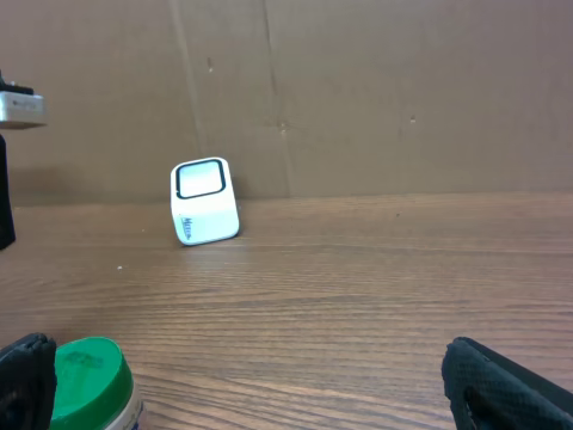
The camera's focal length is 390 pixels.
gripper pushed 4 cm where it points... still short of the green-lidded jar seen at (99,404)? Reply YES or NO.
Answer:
YES.
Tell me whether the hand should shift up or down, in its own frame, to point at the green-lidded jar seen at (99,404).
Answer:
Down.
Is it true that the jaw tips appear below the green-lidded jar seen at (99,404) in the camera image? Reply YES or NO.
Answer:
NO.
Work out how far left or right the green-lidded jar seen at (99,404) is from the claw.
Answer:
Left 93 mm.
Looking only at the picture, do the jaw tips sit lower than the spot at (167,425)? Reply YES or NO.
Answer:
NO.
